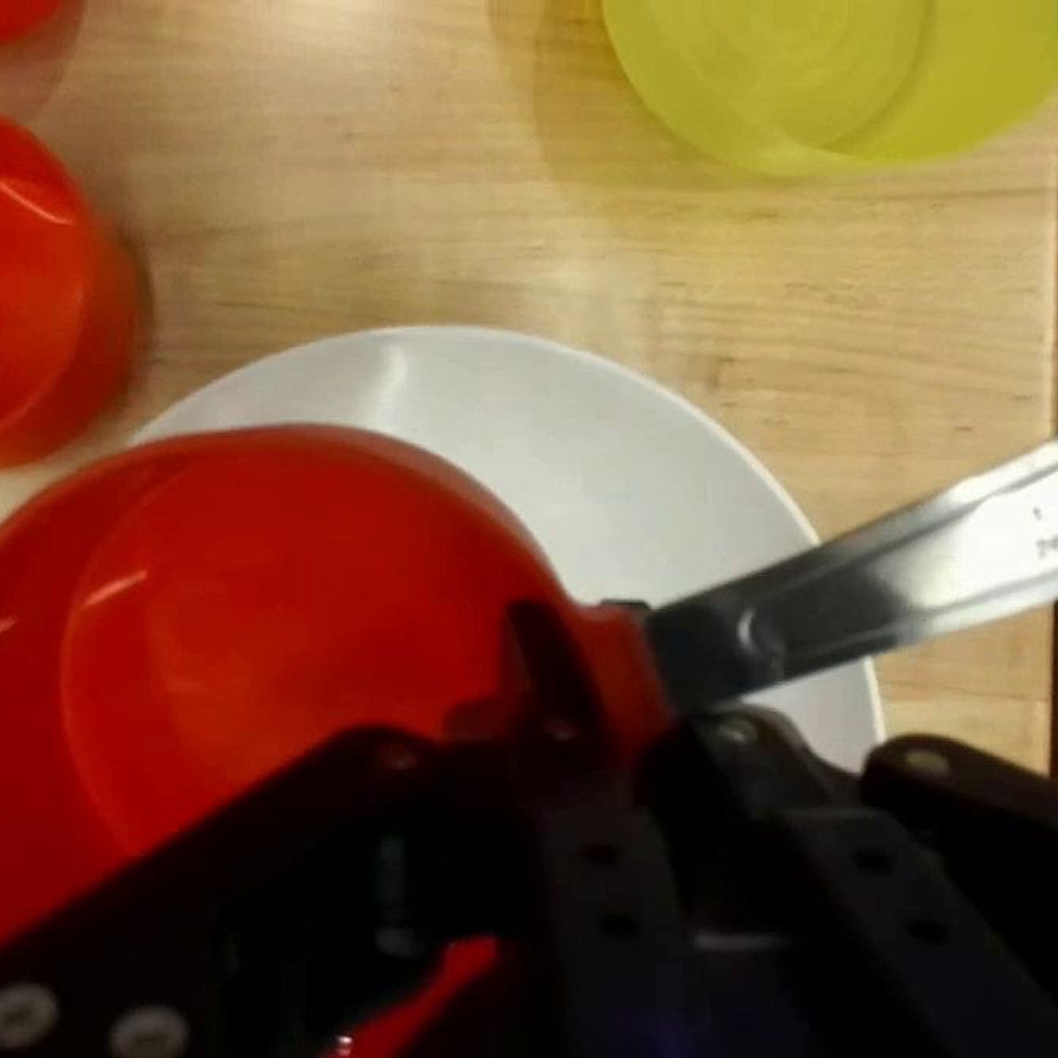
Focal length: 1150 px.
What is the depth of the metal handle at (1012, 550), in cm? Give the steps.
True size ~ 1.9 cm
Opposite edges: (978, 475), (1037, 606)
Size in the image = sqrt((1037 - 978)**2 + (606 - 475)**2) = 144 px
Depth = focal length * true size / size in the image = 1150 * 1.9 / 144 = 15.2 cm
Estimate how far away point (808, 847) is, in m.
0.099
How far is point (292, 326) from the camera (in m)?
0.285
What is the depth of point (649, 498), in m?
0.240
